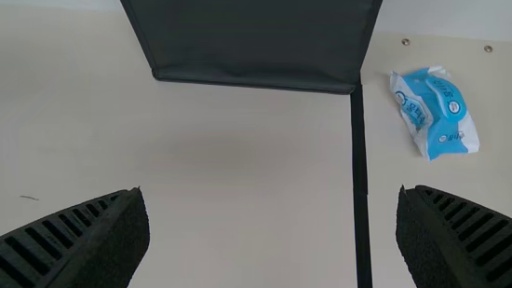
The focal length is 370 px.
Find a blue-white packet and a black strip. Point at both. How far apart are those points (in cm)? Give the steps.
Blue-white packet: at (435, 114), depth: about 46.4 cm
Black strip: at (357, 100), depth: about 53.4 cm
Offset across the image: about 9.4 cm
Depth offset = 53.4 - 46.4 = 7.0 cm
Distance = sqrt(offset across the image^2 + depth offset^2) = sqrt(9.4^2 + 7.0^2) = 11.7 cm
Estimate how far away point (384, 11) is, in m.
0.566
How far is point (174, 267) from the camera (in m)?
0.413
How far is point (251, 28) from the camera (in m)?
0.438
